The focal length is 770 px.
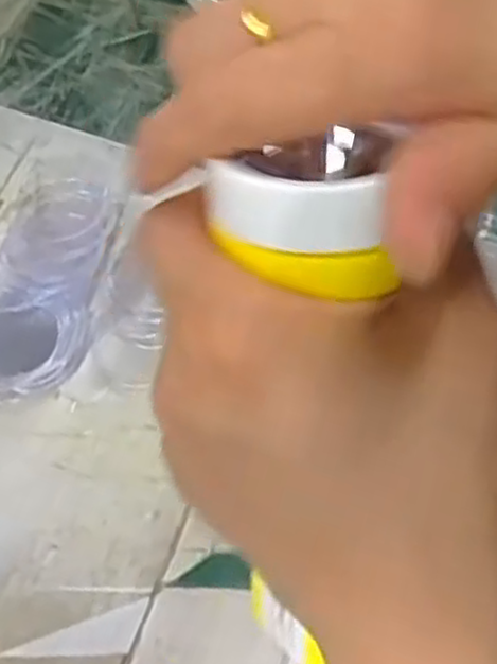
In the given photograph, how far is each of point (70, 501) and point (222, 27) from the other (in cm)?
22.4

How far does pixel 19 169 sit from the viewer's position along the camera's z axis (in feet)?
1.259

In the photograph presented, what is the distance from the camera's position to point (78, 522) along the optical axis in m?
0.330

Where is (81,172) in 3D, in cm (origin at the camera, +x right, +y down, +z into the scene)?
(-8.2, -8.0, 37.8)

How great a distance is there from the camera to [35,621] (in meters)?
0.321

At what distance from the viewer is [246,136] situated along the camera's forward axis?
0.525 feet

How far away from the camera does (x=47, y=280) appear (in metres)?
0.340

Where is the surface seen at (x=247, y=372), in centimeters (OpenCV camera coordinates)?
(0.0, 0.7, 16.2)

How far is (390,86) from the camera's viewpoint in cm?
14.7

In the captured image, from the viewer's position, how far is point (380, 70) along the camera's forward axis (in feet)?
0.481

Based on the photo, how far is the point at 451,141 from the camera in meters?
0.149

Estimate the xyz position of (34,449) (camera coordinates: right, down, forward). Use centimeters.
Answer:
(-8.7, 4.5, 34.1)

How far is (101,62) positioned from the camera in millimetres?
396
